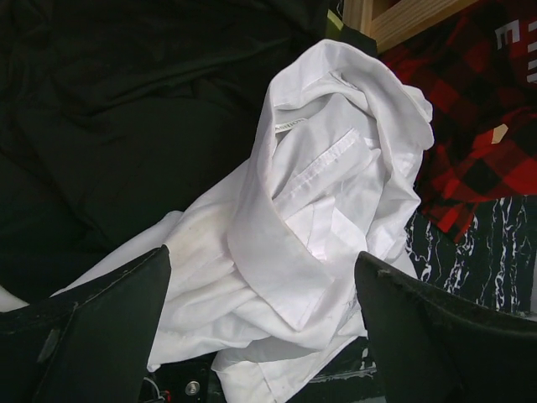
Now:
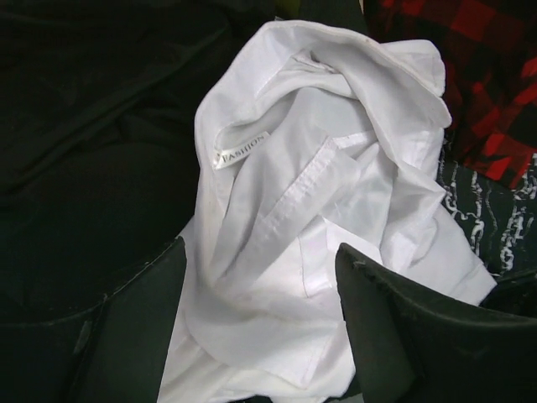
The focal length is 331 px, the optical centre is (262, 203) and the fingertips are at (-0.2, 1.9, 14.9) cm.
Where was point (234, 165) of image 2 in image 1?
[278, 134]
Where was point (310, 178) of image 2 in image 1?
[339, 149]
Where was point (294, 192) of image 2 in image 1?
[326, 157]
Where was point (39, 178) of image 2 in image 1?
[121, 107]
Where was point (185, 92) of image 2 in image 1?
[244, 79]
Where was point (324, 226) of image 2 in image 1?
[333, 201]
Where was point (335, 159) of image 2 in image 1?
[358, 141]
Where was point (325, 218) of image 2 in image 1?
[334, 197]
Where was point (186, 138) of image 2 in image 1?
[241, 107]
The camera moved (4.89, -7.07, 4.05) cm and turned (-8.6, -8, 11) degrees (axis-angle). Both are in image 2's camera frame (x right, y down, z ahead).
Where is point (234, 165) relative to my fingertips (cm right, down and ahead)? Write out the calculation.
In image 1: (278, 134)
Lens distortion: small
Corrected for the turn = (278, 134) rotated by (8.6, 8, -11) degrees = (307, 72)
Shift in y = 72 - 165 = -93 px
Pixels from centre = 72 - 203 = -131 px
Depth = (focal length * move down - pixels from centre * move ahead) / shift = (331 * (-7.07) - (-131) * 4.05) / (-93) = (-2340.17 - (-530.55)) / (-93) = -1809.62 / (-93) = 19.5 cm
Right of the camera = (x - centre x) * depth / focal length = (234 - 262) * 19.5 / 331 = -1.6 cm
Down from the camera = (y - centre y) * depth / focal length = (165 - 203) * 19.5 / 331 = -2.2 cm
Offset = (right, down, depth) - fingertips = (-1.6, -2.2, 19.5) - (-0.2, 1.9, 14.9) = (-1.4, -4.1, 4.6) cm
Between the fingers? no
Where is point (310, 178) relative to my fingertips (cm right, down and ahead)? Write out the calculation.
In image 1: (339, 149)
Lens distortion: small
Corrected for the turn = (339, 149) rotated by (8.6, 8, -11) degrees = (376, 73)
Shift in y = 73 - 178 = -105 px
Pixels from centre = 73 - 203 = -130 px
Depth = (focal length * move down - pixels from centre * move ahead) / shift = (331 * (-7.07) - (-130) * 4.05) / (-105) = (-2340.17 - (-526.5)) / (-105) = -1813.67 / (-105) = 17.3 cm
Right of the camera = (x - centre x) * depth / focal length = (310 - 262) * 17.3 / 331 = 2.5 cm
Down from the camera = (y - centre y) * depth / focal length = (178 - 203) * 17.3 / 331 = -1.3 cm
Offset = (right, down, depth) - fingertips = (2.5, -1.3, 17.3) - (-0.2, 1.9, 14.9) = (2.7, -3.2, 2.4) cm
Between the fingers? no
